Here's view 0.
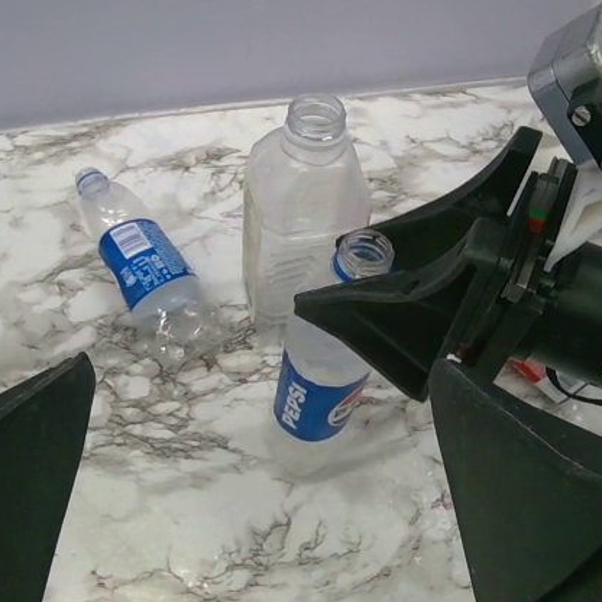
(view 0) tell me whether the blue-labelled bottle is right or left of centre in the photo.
left
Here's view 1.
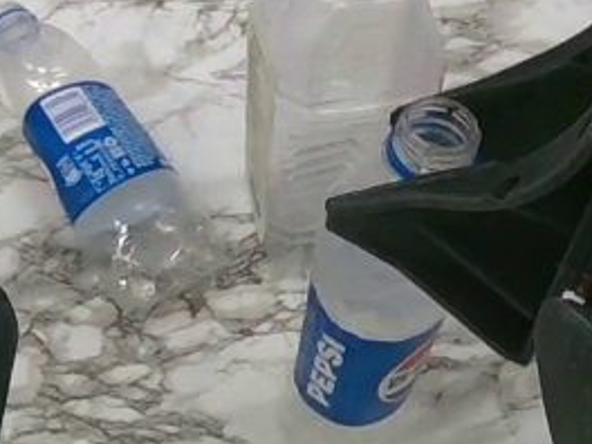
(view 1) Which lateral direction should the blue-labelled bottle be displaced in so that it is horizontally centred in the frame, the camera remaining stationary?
right
